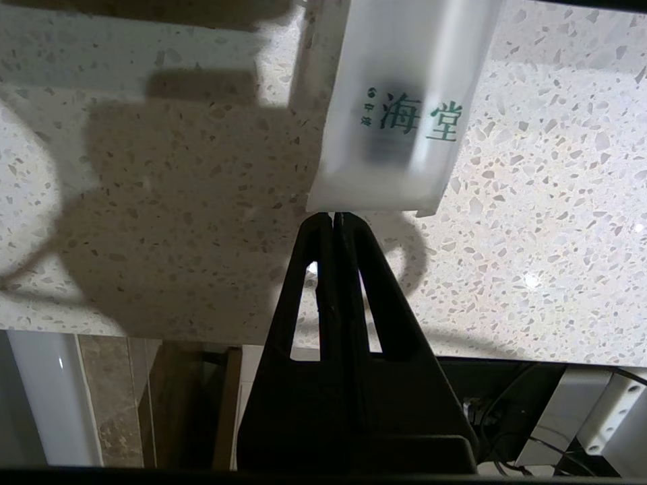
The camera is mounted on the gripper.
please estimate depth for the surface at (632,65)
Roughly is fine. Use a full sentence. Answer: The camera is separated from the surface at (632,65) by 158 millimetres.
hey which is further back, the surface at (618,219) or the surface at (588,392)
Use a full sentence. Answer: In this photo, of the surface at (618,219) and the surface at (588,392), the more distant one is the surface at (588,392).
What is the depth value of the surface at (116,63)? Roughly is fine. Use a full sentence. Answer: Judging by eye, the surface at (116,63) is 142 millimetres from the camera.
